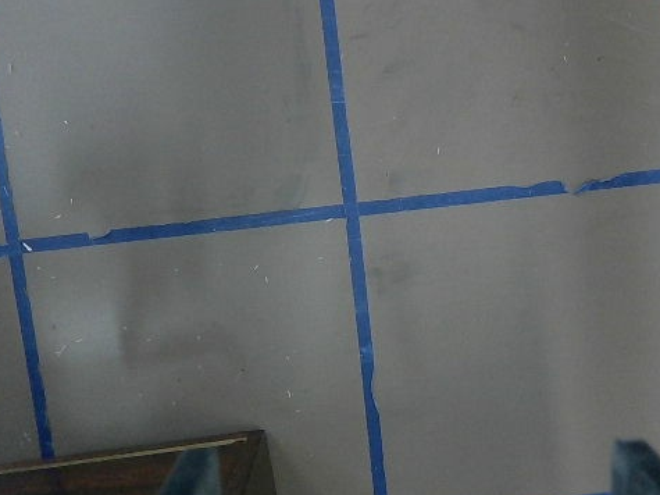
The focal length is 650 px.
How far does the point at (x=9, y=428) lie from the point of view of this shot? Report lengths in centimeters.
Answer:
49.8
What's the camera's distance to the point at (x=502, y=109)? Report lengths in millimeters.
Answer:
446
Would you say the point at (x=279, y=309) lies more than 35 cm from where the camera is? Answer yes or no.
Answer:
yes
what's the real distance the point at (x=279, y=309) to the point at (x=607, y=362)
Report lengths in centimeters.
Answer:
24.5
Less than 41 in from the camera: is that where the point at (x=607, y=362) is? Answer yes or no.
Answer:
yes
